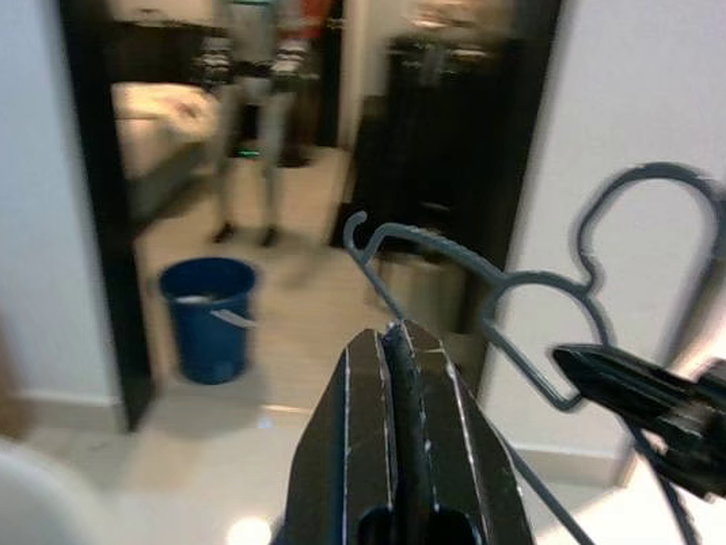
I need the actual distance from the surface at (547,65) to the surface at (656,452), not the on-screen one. 794 mm
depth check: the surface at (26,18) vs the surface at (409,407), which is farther the surface at (26,18)
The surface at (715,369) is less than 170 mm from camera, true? no
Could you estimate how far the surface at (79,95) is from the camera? 916 mm
